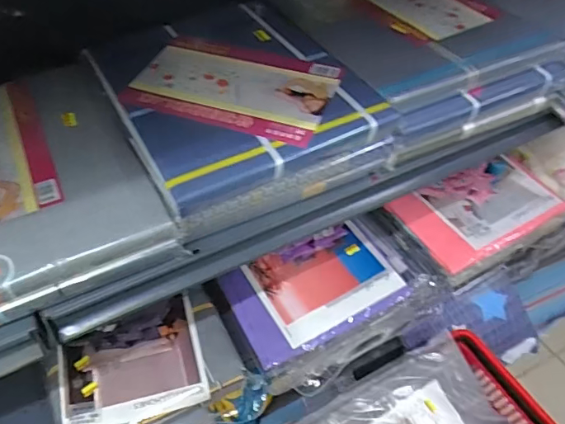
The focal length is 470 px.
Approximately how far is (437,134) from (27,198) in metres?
0.429

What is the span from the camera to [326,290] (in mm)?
758

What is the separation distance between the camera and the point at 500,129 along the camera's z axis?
606 mm

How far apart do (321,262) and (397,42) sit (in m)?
0.367

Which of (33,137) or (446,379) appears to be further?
(446,379)

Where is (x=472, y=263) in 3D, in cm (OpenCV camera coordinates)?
(31.0, 8.6, 81.3)

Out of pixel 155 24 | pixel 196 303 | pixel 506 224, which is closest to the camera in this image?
pixel 155 24

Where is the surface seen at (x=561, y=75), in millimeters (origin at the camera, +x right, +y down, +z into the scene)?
(321, -158, 590)

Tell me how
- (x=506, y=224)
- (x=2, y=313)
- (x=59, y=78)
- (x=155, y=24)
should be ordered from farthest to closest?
(x=506, y=224)
(x=155, y=24)
(x=59, y=78)
(x=2, y=313)

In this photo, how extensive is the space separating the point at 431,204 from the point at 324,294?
10.83 inches

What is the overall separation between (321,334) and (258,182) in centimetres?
37.1

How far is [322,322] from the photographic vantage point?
0.725m

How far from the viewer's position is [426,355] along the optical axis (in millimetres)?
905

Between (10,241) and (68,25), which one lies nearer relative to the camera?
(10,241)

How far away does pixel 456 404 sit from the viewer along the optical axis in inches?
34.80

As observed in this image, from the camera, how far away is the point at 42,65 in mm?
540

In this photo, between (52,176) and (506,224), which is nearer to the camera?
(52,176)

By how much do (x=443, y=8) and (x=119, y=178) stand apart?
45.4 centimetres

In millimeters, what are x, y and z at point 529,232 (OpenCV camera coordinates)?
(419, 36, 856)

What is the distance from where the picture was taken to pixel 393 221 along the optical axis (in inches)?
35.25

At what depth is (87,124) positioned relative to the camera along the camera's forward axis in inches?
19.12

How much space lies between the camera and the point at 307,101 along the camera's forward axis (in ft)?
1.583

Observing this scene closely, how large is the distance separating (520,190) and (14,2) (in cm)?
86.3
